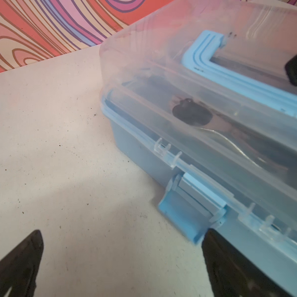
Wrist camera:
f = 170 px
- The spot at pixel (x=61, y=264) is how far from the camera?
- 154 millimetres
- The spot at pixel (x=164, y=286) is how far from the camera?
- 154 millimetres
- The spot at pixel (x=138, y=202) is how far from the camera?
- 191 millimetres
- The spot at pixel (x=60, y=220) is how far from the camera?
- 174 millimetres
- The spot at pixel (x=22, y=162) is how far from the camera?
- 210 millimetres
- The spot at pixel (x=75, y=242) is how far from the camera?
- 165 millimetres
